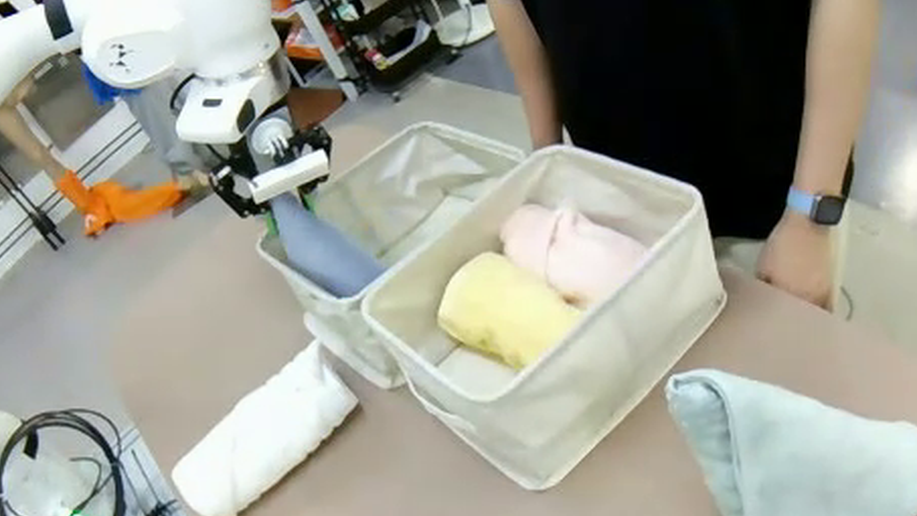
Determine whether the white towel near (284, 419) is wider than 0.2 meters. True or false? -> False.
Please tell me how long the white towel near (284, 419) is. In meters, please. Tell me briefly. -> Measured end to end, the white towel near (284, 419) is approximately 0.210 meters.
Roughly how far is the pink towel near (581, 258) from the white towel near (284, 419) in the actual scene? In meters, please. Tell me briefly. -> Straight-line distance, the pink towel near (581, 258) to the white towel near (284, 419): 0.345 meters.
